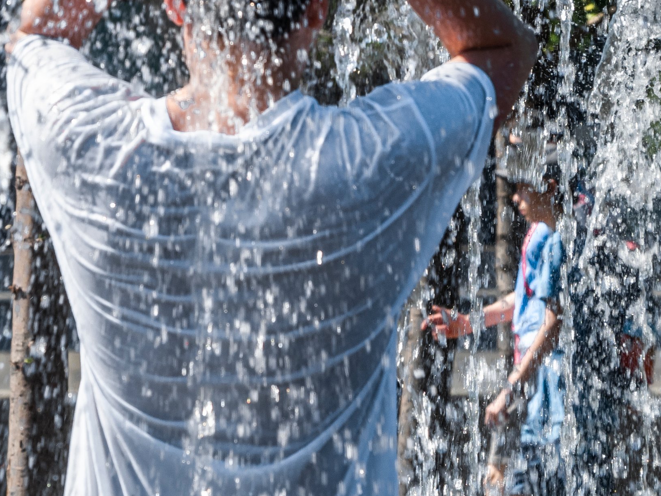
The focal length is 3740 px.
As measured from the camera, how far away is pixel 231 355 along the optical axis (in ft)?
14.9

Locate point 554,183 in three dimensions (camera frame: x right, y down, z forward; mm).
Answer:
(934, -269, 15629)

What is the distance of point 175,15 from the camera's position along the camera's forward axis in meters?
4.85

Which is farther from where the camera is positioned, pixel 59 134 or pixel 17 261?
pixel 17 261

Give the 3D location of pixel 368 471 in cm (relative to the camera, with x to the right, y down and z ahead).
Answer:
(5, 28, 467)

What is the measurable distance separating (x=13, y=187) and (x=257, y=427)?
7472 mm

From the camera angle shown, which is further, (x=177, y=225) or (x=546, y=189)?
(x=546, y=189)

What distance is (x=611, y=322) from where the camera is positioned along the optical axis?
49.2ft

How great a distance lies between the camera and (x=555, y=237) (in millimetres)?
14355

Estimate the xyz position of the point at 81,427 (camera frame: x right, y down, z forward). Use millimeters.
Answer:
(-324, 234, 4868)

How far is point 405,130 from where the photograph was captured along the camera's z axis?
4.61m

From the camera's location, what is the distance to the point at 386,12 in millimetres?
14041

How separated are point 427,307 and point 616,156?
4.36 m

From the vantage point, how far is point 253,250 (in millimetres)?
4530

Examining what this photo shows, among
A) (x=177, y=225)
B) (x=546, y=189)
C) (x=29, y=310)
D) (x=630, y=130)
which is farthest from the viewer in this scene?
(x=630, y=130)

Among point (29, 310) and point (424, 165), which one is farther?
point (29, 310)

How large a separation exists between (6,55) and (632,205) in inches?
578

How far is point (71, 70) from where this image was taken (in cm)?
478

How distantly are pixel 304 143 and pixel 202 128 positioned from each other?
158mm

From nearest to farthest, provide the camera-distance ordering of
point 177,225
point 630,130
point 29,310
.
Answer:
point 177,225 → point 29,310 → point 630,130

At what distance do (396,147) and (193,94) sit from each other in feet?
0.90

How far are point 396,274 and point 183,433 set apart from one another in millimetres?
362

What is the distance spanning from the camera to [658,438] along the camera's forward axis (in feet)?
58.6
